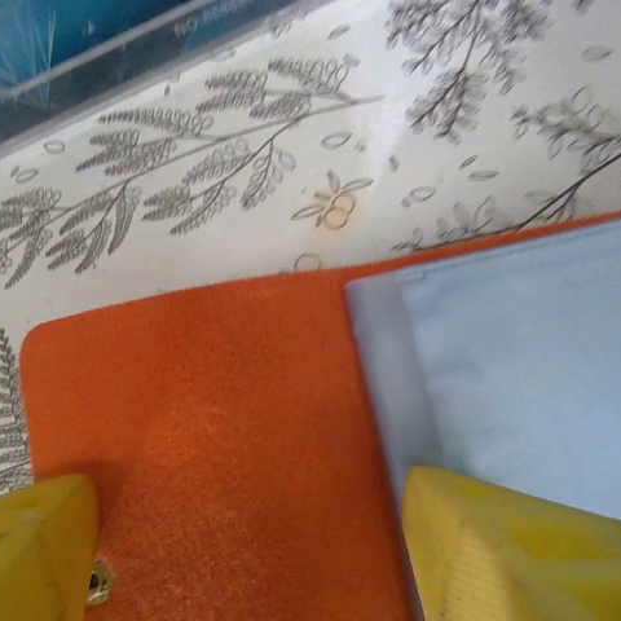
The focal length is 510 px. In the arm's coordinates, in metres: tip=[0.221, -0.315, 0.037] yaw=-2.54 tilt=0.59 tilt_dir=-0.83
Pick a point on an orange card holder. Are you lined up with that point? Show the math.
Orange card holder: at (211, 439)
Where the gripper would land: (252, 490)
Gap right in the picture ≈ -0.008 m
Gap up in the picture ≈ 0.010 m
Picture right, in the arm's axes = (cos(yaw), sin(yaw)) = (cos(-2.54), sin(-2.54)) = (-0.824, -0.566)
Picture up, in the arm's axes = (-sin(yaw), cos(yaw)) = (0.566, -0.824)
Move = gap right × picture right + gap up × picture up = -0.008 × (-0.824, -0.566) + 0.010 × (0.566, -0.824) = (0.012, -0.004) m
Target = tip + move = (0.221, -0.315) + (0.012, -0.004) = (0.233, -0.319) m
Length of the move = √(0.012² + (-0.004)²) = 0.013 m
Lined up (within 0.02 m)? 0.013 < 0.02, so yes
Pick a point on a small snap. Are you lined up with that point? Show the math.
Small snap: at (97, 585)
Where the gripper would land: (252, 490)
Gap right in the picture ≈ -0.029 m
Gap up in the picture ≈ -0.018 m
Picture right, in the arm's axes = (cos(yaw), sin(yaw)) = (cos(-2.54), sin(-2.54)) = (-0.824, -0.566)
Picture up, in the arm's axes = (-sin(yaw), cos(yaw)) = (0.566, -0.824)
Move = gap right × picture right + gap up × picture up = -0.029 × (-0.824, -0.566) + (-0.018) × (0.566, -0.824) = (0.014, 0.031) m
Target = tip + move = (0.221, -0.315) + (0.014, 0.031) = (0.235, -0.284) m
Length of the move = √(0.014² + 0.031²) = 0.034 m
Lined up (within 0.02 m)? 0.034 ≥ 0.02, so no
